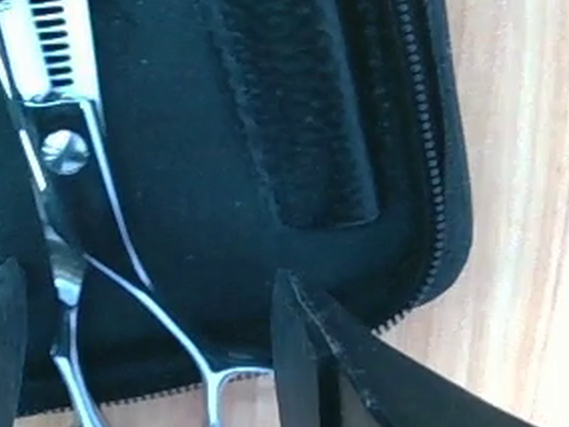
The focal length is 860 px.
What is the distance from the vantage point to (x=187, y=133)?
14.6 centimetres

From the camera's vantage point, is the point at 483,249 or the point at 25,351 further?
the point at 483,249

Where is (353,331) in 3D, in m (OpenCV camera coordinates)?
(0.008, 0.015, 0.113)

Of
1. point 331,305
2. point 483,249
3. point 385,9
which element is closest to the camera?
point 331,305

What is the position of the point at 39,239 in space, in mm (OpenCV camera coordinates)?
(-42, 4, 144)

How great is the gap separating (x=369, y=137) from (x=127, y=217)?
4.5cm

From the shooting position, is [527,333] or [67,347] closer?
[67,347]

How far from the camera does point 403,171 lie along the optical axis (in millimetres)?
159

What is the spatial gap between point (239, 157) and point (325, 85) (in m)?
0.019

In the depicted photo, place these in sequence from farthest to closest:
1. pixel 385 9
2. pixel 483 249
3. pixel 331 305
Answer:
pixel 483 249 > pixel 385 9 > pixel 331 305

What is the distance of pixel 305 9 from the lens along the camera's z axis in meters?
0.140

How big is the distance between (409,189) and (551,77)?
34 millimetres

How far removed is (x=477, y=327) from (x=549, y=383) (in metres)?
0.024

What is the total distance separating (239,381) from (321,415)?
0.268 feet

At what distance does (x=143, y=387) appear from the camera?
163 mm

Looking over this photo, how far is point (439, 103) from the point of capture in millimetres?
154

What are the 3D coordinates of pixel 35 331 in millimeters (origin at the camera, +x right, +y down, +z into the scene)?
(-45, 21, 151)

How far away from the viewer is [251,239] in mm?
157

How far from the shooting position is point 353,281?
6.56 inches

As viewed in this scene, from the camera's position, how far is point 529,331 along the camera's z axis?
0.188 m

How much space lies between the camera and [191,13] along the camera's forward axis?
5.42 inches

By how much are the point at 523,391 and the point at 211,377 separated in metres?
0.072
